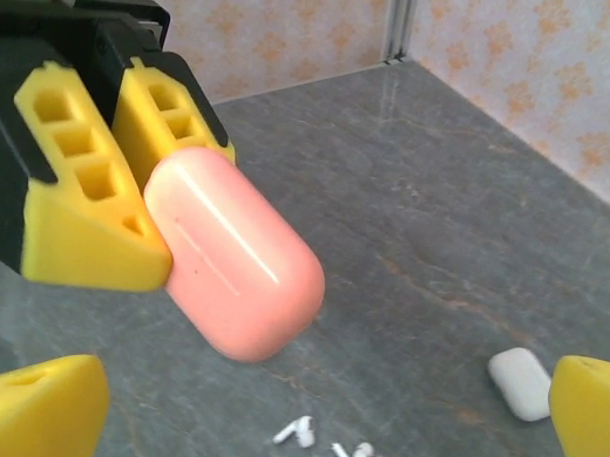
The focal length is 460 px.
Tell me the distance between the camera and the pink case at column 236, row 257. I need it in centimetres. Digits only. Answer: 11.8
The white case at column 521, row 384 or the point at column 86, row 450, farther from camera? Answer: white case at column 521, row 384
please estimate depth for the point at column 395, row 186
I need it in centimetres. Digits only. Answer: 57.8
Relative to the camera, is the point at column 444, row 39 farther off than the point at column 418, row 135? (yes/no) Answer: Yes
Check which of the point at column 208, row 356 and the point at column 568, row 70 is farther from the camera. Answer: point at column 568, row 70
